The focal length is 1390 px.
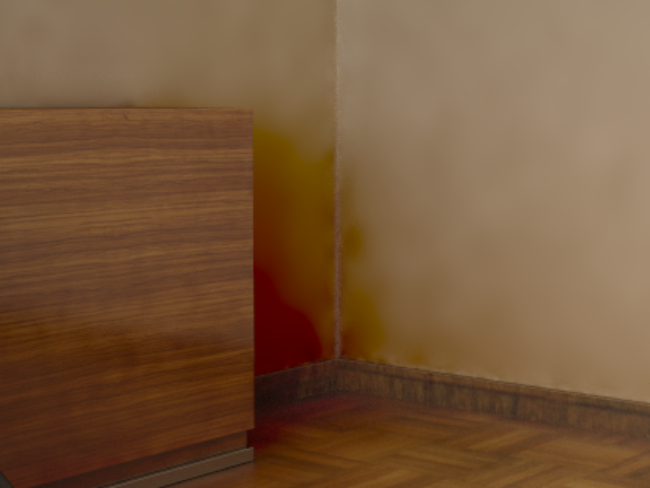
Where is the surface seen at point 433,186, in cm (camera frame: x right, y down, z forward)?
(33, -17, 417)

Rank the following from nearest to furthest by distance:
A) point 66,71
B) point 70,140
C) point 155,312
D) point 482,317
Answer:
point 70,140 → point 155,312 → point 66,71 → point 482,317

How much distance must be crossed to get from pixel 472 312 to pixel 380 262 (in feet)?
1.24

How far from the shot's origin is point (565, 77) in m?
3.81

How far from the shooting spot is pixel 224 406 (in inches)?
139

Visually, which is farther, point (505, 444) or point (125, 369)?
point (505, 444)

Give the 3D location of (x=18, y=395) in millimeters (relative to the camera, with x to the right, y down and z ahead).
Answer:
(-643, 318, 3100)

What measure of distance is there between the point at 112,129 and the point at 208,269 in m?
0.45

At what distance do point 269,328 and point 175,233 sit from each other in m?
0.94

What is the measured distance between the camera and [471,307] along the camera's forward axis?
162 inches

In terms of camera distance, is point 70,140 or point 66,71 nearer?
point 70,140

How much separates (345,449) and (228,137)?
89 cm

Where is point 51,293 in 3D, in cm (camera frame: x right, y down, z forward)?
(-59, 10, 314)

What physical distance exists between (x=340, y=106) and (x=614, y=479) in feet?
5.20

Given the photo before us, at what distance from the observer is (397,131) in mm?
4246

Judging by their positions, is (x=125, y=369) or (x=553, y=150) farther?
(x=553, y=150)

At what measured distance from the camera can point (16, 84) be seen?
356 cm

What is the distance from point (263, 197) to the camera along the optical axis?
4.20m

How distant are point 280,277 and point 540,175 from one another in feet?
2.88

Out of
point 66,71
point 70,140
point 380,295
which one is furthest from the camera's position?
point 380,295

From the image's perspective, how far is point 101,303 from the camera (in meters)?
3.24

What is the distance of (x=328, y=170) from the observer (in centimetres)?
440

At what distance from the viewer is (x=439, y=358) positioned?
4.21 metres
